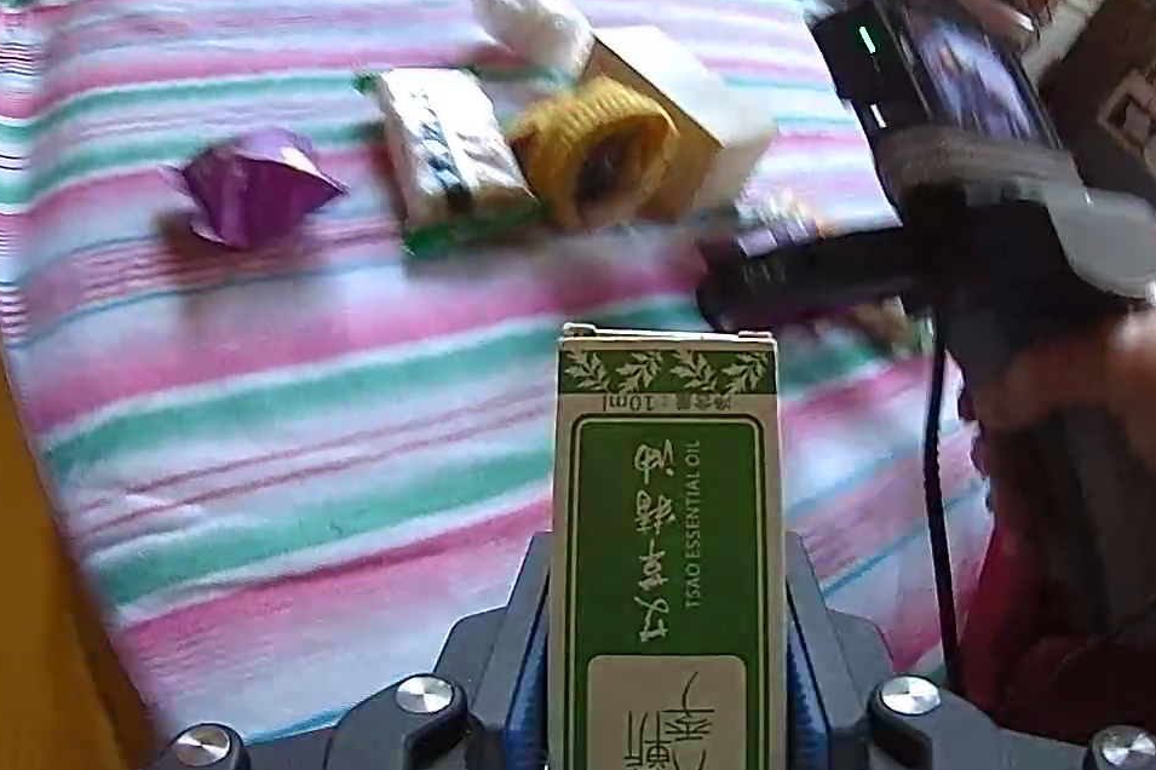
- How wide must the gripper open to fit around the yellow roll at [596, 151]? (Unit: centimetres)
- 6.4 centimetres, roughly.
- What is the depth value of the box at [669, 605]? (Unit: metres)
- Somewhere near 0.086 metres.
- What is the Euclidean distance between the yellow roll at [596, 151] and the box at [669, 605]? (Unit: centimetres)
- Around 23.5 centimetres, point to point.
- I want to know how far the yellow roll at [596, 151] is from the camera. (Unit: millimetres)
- 292 millimetres from the camera.
